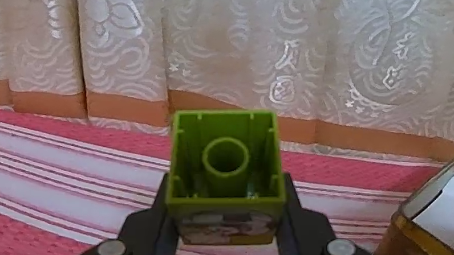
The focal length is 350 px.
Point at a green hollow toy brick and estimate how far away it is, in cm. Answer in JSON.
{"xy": [225, 188], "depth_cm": 9.6}
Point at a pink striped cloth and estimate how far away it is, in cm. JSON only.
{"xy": [6, 185], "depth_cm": 24.3}
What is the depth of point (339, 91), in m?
0.350
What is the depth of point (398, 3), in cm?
29.9
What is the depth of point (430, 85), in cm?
33.0
